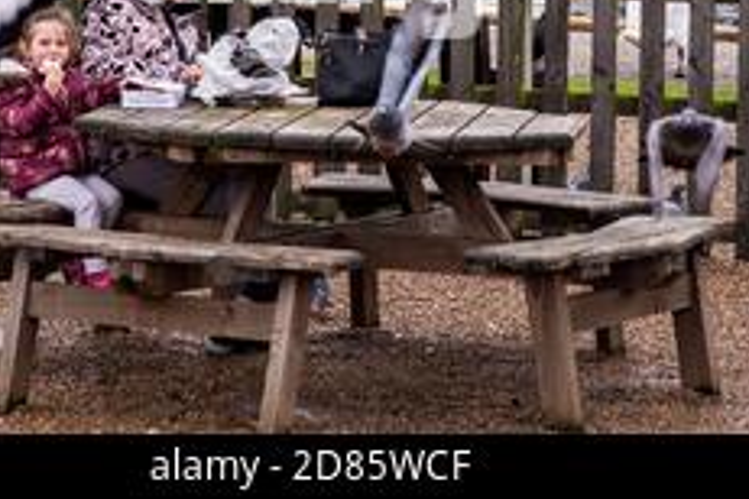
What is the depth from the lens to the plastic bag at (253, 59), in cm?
1144.5
